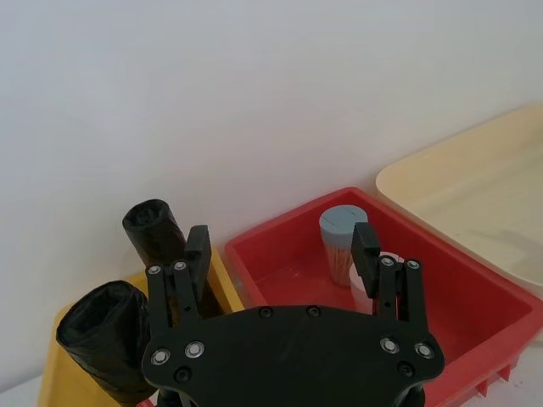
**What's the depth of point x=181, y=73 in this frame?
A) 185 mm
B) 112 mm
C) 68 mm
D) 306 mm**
D

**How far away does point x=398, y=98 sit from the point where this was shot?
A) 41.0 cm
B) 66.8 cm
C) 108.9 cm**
A

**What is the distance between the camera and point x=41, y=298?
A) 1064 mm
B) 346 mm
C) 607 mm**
B

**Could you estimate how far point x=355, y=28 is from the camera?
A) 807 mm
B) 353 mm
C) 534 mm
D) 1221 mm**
B

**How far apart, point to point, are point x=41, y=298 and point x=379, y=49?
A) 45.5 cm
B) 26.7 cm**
A

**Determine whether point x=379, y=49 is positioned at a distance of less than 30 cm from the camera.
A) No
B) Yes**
A

